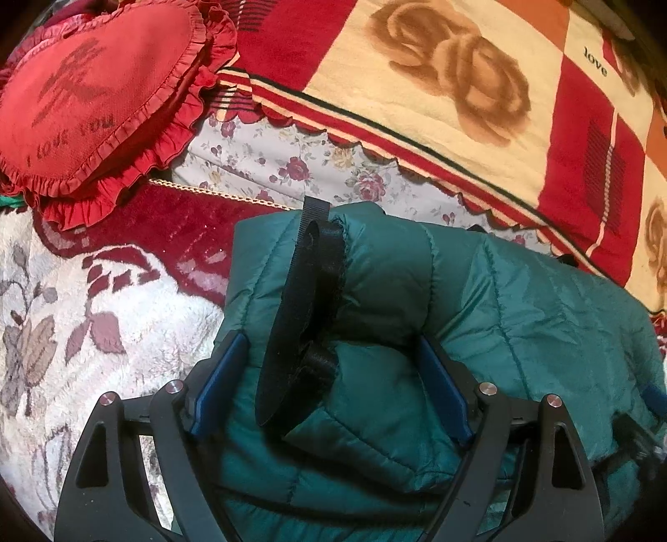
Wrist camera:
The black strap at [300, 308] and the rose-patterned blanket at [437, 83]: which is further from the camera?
the rose-patterned blanket
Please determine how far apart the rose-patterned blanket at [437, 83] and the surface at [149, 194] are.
34.1 centimetres
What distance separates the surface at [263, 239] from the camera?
14.0 centimetres
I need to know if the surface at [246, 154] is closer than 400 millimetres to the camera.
yes
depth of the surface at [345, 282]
9.7 centimetres
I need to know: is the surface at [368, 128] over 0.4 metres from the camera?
no
